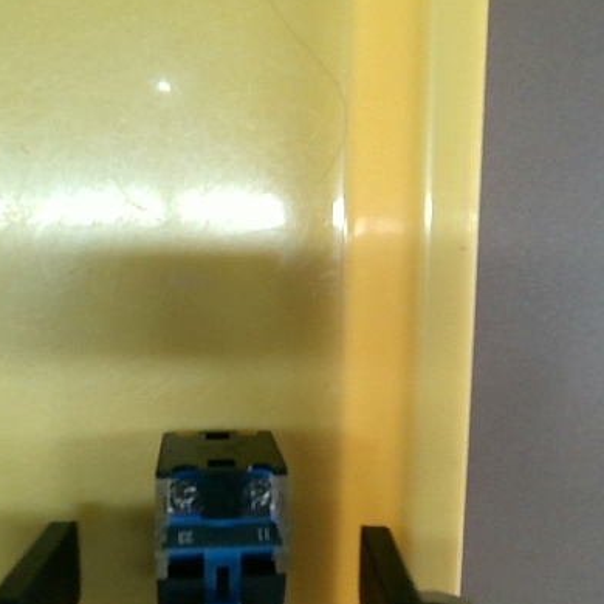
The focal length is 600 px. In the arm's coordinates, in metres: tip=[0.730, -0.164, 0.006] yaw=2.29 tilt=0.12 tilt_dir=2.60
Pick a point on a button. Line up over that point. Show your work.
Button: at (220, 536)
Where the gripper would land: (223, 550)
Gap right in the image ≈ -0.003 m
Gap up in the image ≈ 0.017 m
Image right, in the arm's axes = (cos(yaw), sin(yaw)) = (cos(2.29), sin(2.29)) = (-0.659, 0.752)
Image up, in the arm's axes = (-sin(yaw), cos(yaw)) = (-0.752, -0.659)
Move = gap right · image right + gap up · image up = -0.003 · (-0.659, 0.752) + 0.017 · (-0.752, -0.659) = (-0.011, -0.013) m
Goal = tip + move = (0.730, -0.164) + (-0.011, -0.013) = (0.719, -0.177) m
Distance to move = √((-0.011)² + (-0.013)²) = 0.017 m
Lined up already (within 0.02 m)? 0.017 < 0.02, so yes
